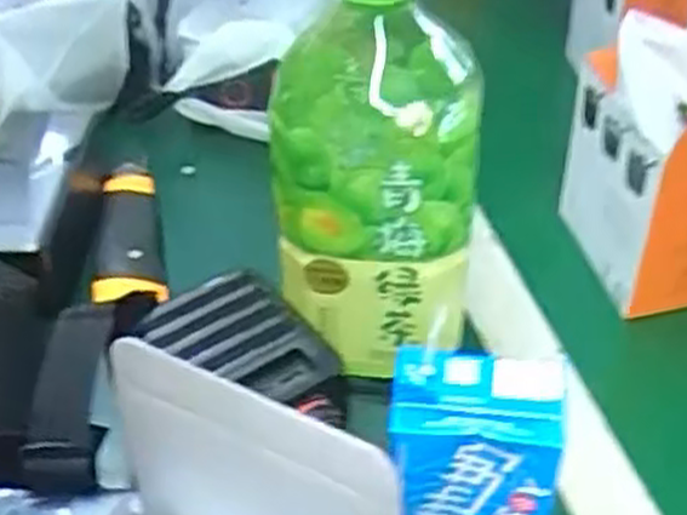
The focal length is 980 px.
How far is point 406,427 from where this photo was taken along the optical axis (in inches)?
13.75

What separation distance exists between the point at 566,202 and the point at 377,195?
21.4 cm

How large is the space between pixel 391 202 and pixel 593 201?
18.1 cm

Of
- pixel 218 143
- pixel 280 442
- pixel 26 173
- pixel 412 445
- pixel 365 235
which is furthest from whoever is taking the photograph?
pixel 218 143

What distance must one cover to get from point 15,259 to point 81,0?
5.49 inches

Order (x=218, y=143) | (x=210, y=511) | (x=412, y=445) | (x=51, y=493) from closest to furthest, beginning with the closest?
(x=210, y=511) → (x=412, y=445) → (x=51, y=493) → (x=218, y=143)

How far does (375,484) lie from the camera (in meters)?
0.24

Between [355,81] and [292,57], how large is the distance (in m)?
0.05

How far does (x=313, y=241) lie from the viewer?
44.3cm

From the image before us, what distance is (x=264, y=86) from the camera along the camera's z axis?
618 millimetres

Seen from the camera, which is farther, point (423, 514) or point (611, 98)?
point (611, 98)

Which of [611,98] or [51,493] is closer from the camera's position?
[51,493]

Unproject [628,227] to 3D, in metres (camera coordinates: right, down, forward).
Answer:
(0.149, -0.016, 0.508)

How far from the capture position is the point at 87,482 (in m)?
0.39

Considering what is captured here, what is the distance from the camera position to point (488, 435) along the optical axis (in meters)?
0.34

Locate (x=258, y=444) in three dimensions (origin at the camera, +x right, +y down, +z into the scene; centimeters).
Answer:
(-2.3, 5.0, 26.2)

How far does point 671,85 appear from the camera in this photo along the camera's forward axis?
19.20 inches

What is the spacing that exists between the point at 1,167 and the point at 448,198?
28.3 centimetres

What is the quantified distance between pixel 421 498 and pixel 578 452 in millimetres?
134

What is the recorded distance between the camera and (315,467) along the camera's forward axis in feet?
0.82

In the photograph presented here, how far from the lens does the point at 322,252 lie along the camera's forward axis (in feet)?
1.46

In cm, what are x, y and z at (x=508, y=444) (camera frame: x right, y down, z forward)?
(5.9, 6.6, 34.3)

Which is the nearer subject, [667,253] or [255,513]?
[255,513]
